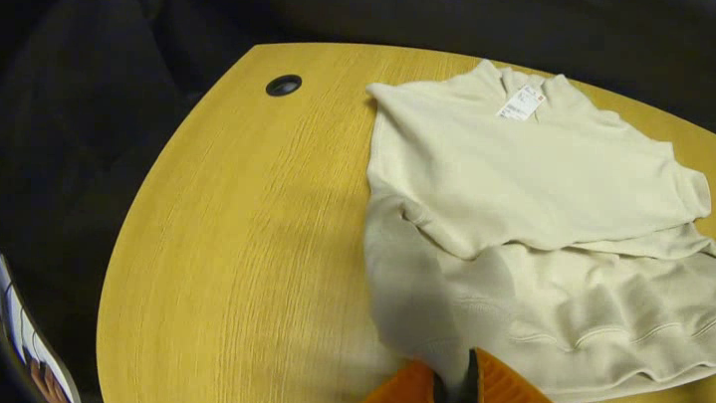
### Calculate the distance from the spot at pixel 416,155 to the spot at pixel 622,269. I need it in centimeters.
about 25 centimeters

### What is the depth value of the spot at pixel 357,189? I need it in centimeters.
about 33 centimeters

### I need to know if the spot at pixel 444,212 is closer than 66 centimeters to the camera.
yes

